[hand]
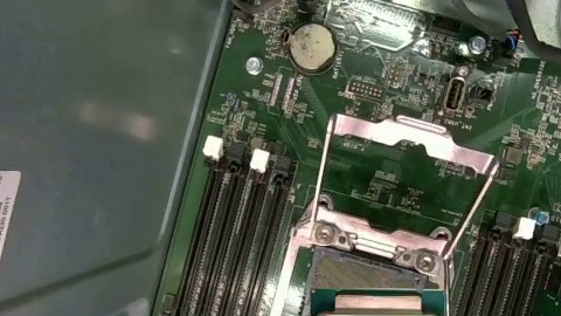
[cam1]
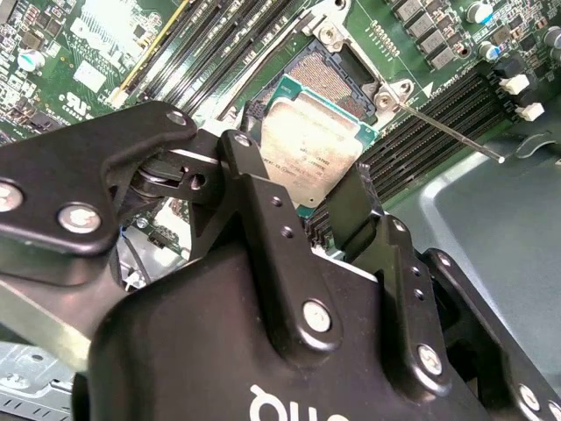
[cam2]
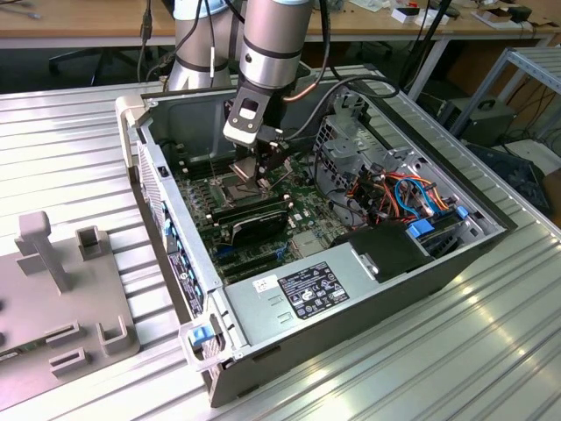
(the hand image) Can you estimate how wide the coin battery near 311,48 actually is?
2.0 centimeters.
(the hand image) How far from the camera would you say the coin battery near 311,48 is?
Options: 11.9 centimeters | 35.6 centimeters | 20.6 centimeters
20.6 centimeters
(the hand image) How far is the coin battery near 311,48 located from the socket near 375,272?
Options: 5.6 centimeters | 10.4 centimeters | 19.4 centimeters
10.4 centimeters
